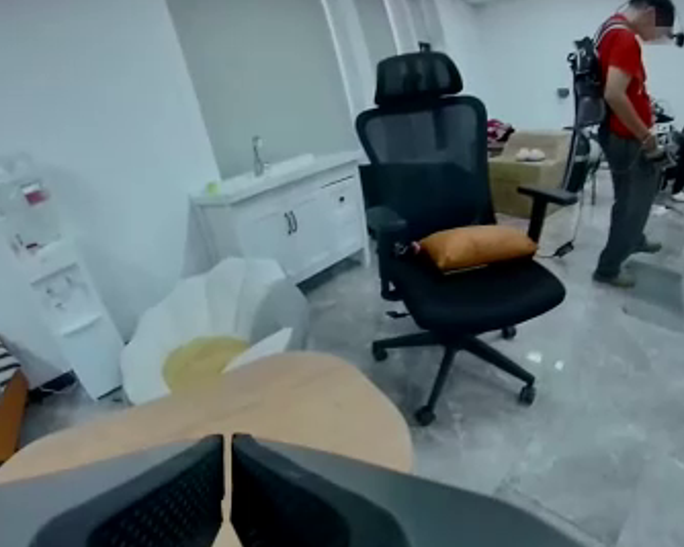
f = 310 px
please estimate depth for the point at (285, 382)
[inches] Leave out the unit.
26.7
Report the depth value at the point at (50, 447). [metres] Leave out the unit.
0.454
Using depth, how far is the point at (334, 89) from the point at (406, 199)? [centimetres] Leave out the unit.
183.6
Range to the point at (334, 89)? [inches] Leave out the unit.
97.9
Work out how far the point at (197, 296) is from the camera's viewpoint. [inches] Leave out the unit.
53.7
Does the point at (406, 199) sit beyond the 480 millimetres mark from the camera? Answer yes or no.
Yes.
